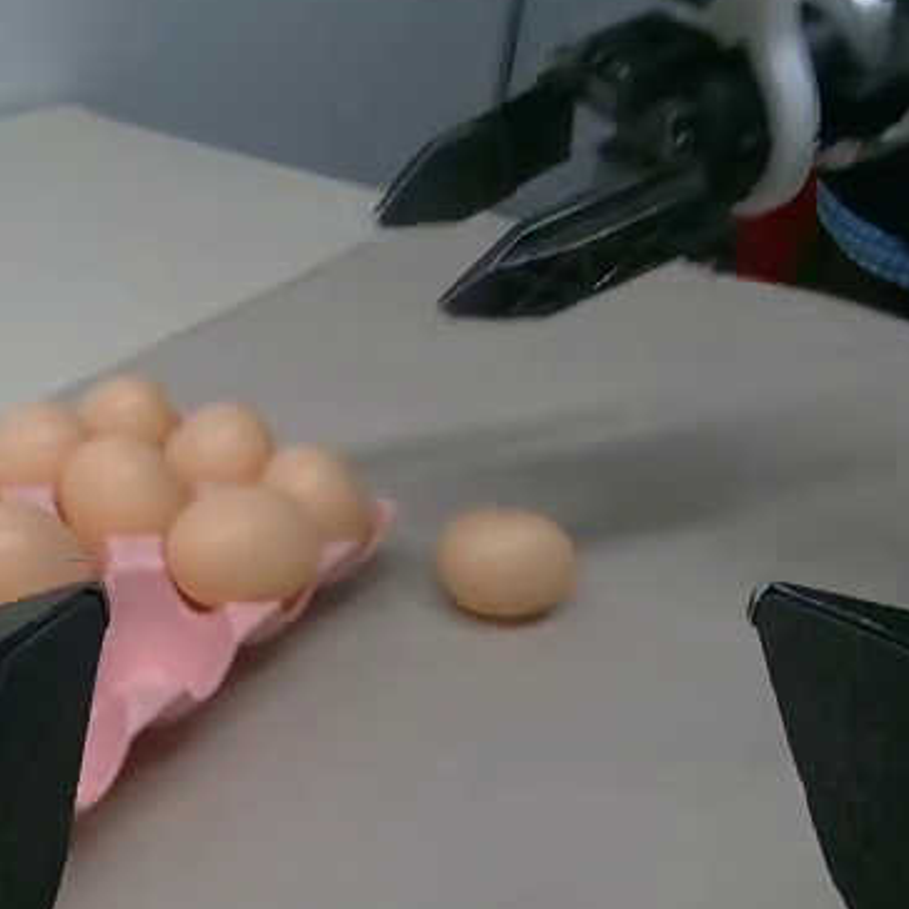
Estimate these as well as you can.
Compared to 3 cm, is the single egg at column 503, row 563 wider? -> yes
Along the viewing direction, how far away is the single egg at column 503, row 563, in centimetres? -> I'd say 33 cm.
